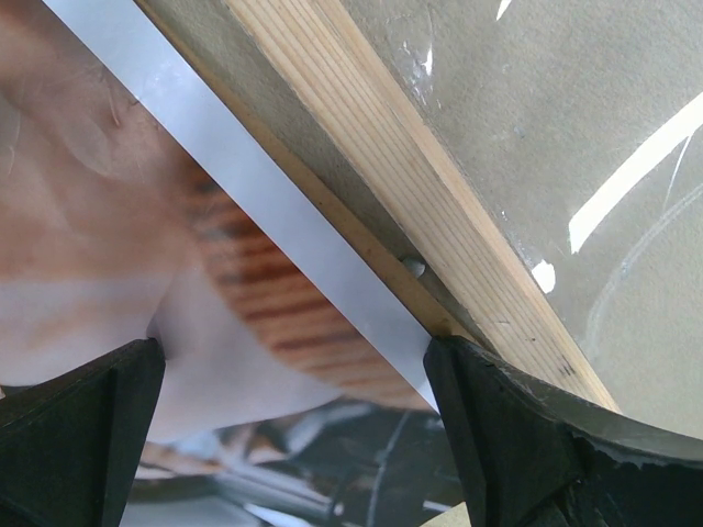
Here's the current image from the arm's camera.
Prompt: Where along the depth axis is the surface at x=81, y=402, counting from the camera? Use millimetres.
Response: 96

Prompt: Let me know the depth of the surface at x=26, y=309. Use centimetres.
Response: 13.7

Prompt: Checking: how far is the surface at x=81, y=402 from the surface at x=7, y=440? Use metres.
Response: 0.024

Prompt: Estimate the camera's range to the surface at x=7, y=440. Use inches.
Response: 2.9

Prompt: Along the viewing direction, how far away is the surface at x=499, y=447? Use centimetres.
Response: 10.6

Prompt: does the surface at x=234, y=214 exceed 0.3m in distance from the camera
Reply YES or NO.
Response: NO

